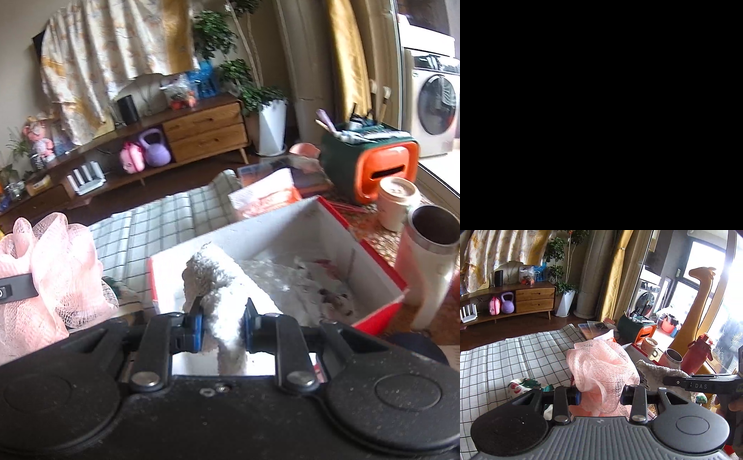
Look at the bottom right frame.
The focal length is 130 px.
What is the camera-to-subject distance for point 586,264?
1463mm

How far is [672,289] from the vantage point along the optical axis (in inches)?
93.38

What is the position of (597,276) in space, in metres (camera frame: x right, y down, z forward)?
(-0.037, -0.909, 1.523)

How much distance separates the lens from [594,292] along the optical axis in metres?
1.667

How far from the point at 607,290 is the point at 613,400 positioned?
1.609 metres

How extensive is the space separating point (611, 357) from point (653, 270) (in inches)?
96.11

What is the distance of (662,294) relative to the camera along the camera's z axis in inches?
90.57

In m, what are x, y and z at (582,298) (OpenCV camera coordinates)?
(-0.242, -0.675, 1.726)

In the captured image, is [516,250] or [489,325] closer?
[516,250]

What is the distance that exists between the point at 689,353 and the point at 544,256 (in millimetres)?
1692

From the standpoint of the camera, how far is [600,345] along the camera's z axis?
0.465 feet

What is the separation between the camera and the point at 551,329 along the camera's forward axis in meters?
1.500

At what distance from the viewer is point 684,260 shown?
6.193 ft

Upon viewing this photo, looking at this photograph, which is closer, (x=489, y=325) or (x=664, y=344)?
(x=489, y=325)

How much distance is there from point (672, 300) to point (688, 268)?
0.880 meters

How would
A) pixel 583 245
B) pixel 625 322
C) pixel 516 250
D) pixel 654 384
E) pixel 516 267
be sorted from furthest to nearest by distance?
pixel 583 245 → pixel 516 267 → pixel 516 250 → pixel 625 322 → pixel 654 384

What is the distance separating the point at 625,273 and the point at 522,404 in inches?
68.67

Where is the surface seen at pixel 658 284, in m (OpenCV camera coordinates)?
(1.055, -1.135, 2.021)

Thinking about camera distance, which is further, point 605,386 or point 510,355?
point 510,355

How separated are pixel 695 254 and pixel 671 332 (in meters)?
1.813

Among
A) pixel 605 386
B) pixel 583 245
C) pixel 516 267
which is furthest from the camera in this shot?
pixel 583 245

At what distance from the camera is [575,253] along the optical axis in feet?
4.545

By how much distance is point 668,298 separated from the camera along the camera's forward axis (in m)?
2.478
